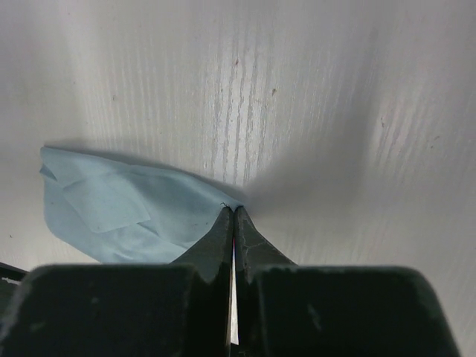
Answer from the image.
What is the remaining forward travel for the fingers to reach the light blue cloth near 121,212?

In the gripper's forward direction, the gap from the tips to the light blue cloth near 121,212 measures 0.6 inches.

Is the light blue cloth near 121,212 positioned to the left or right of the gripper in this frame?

To bring the tool in line with the light blue cloth near 121,212, nudge it left.

